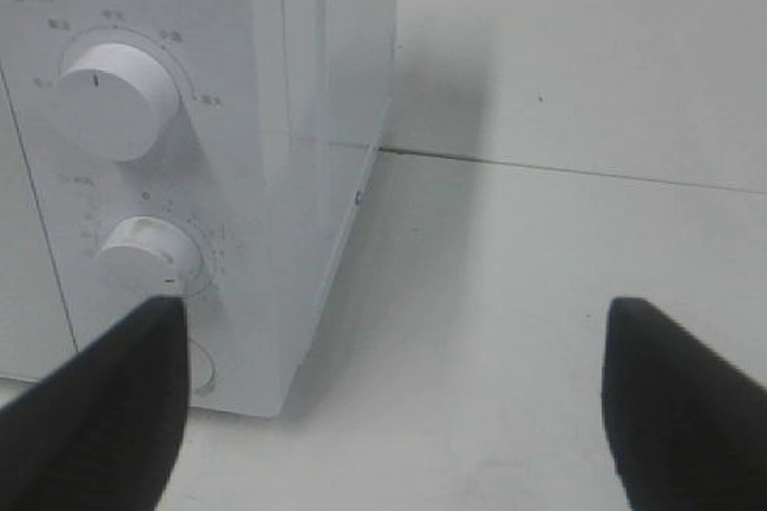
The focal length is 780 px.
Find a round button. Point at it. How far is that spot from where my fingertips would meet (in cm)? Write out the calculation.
Where the fingertips would meet: at (400, 349), depth: about 12.0 cm
Round button: at (116, 100), depth: about 25.5 cm
Ahead = object depth - fingertip depth = 25.5 - 12.0 = 13.5 cm
Right of the fingertips: about -9.3 cm
Down from the fingertips: about -4.7 cm
Total distance = sqrt(ahead^2 + right^2 + down^2) = sqrt(13.5^2 + (-9.3)^2 + (-4.7)^2) = 17.1 cm
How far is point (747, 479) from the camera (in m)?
0.08
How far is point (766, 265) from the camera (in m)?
0.49
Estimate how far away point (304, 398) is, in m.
0.39
